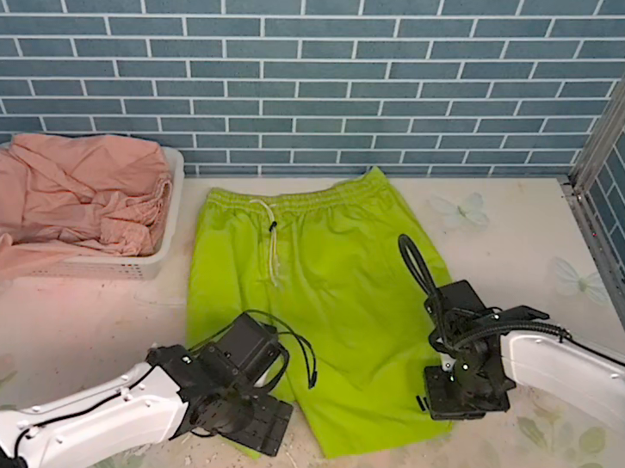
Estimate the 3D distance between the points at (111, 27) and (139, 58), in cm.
6.7
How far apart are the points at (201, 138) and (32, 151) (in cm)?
31.0
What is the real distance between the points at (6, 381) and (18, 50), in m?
0.548
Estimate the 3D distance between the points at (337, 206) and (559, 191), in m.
0.450
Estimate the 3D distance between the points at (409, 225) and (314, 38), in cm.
37.0
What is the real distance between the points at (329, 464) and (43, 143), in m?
0.746
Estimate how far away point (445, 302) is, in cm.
77.6
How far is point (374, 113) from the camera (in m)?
1.173
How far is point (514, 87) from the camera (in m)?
1.125
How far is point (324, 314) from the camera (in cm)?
100.5
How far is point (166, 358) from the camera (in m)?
0.631
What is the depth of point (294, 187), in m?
1.242
